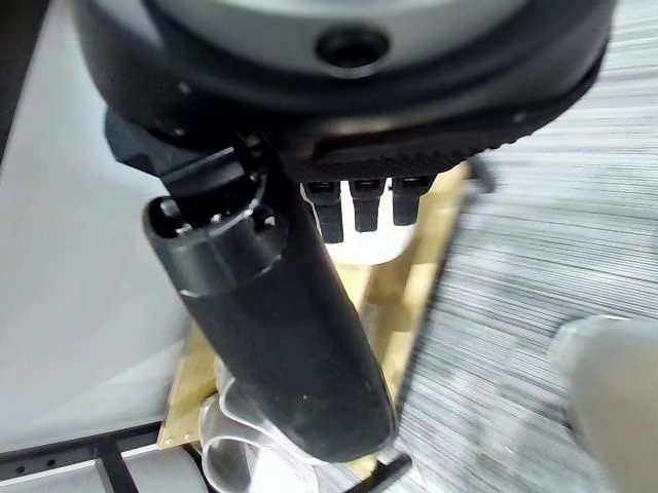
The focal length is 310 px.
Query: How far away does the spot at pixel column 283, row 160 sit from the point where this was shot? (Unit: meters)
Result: ~0.06 meters
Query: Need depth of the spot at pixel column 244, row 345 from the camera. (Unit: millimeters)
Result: ~67 millimeters
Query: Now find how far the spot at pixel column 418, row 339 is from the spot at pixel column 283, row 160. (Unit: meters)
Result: ~0.62 meters
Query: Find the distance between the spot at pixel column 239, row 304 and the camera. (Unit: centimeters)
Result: ~6 centimeters
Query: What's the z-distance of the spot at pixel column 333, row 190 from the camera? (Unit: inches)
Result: ~5 inches
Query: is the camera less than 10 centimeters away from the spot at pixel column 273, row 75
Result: yes
